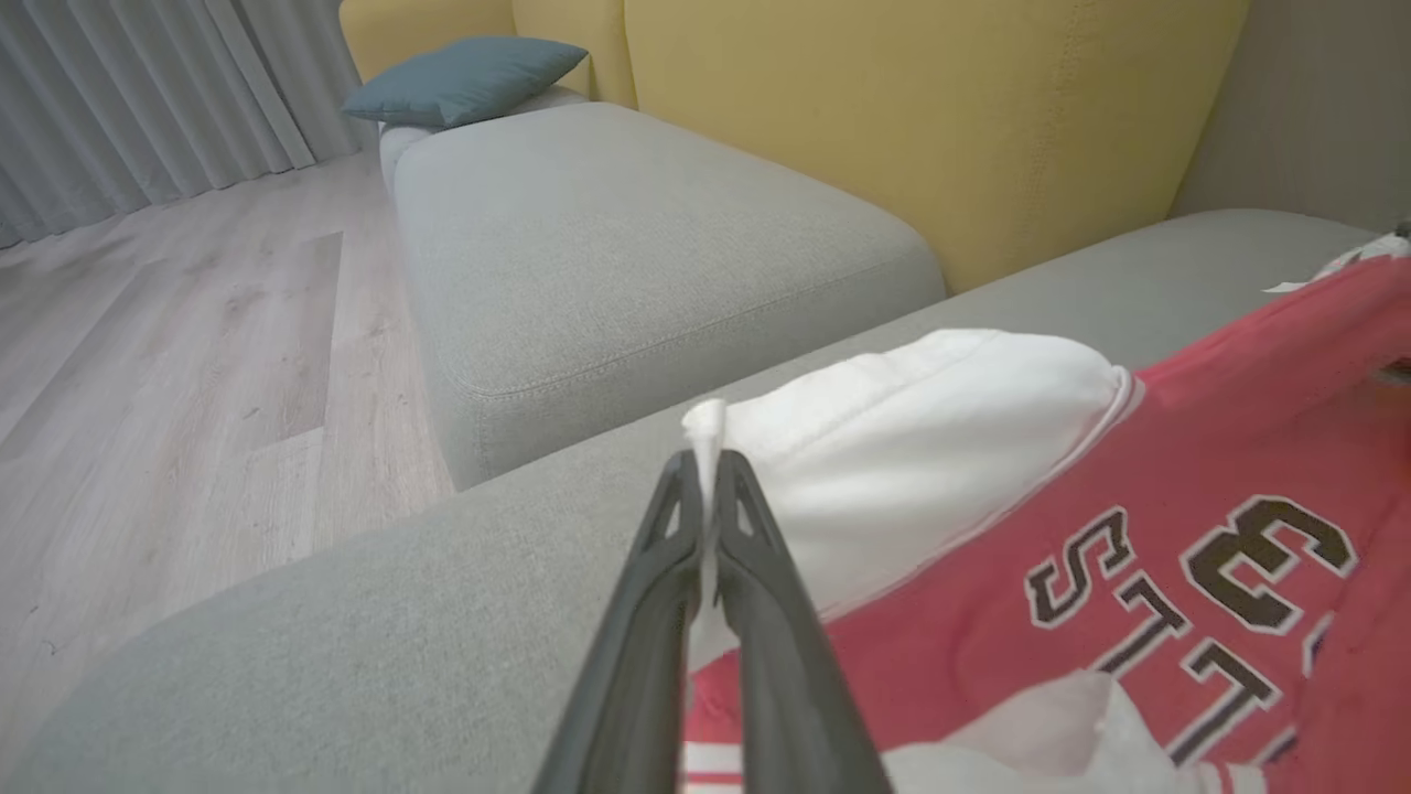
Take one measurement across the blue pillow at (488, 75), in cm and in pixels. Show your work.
Real size ≈ 65.6 cm
Edge pixels: (344, 111), (586, 52)
Size in the image = √((586 - 344)² + (111 - 52)²) = 249 px
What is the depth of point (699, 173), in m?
0.746
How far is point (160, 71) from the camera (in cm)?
231.4
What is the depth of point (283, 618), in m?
0.270
